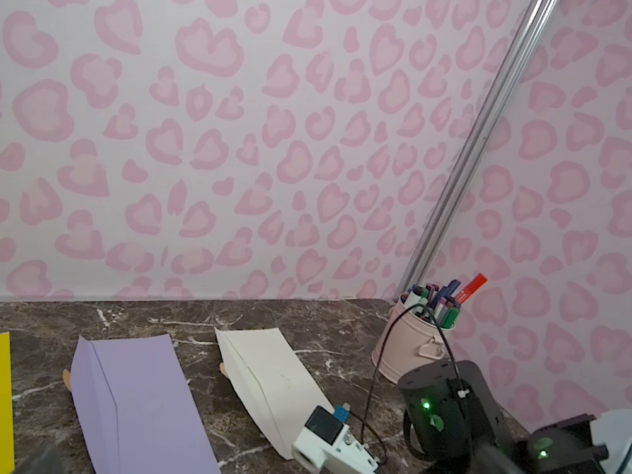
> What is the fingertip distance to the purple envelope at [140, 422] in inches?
16.6 inches
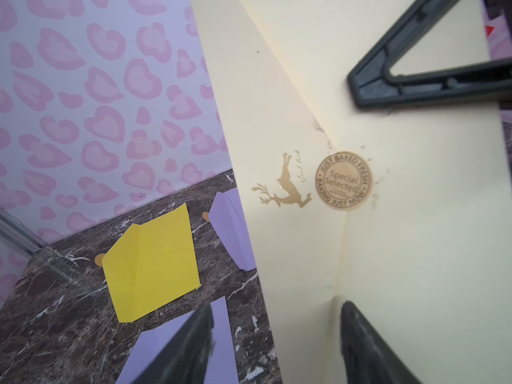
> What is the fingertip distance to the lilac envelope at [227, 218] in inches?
14.3 inches
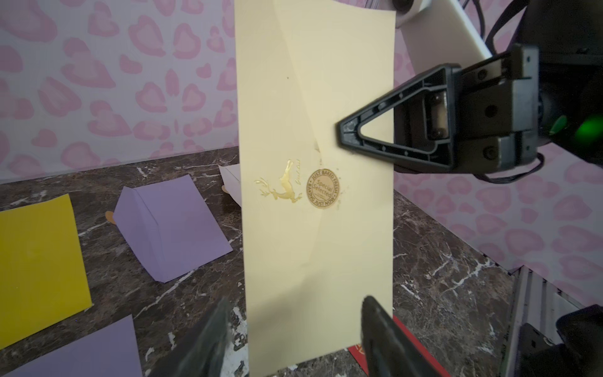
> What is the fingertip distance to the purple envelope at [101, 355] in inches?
11.6 inches
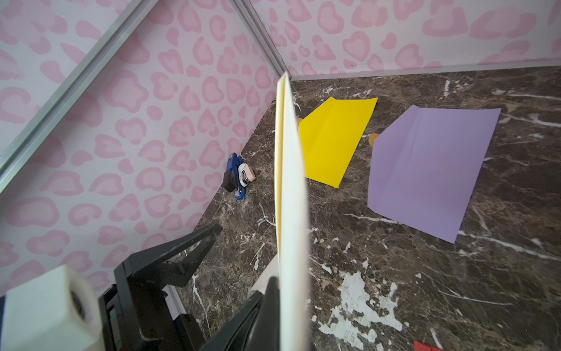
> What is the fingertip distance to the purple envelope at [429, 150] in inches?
14.9 inches
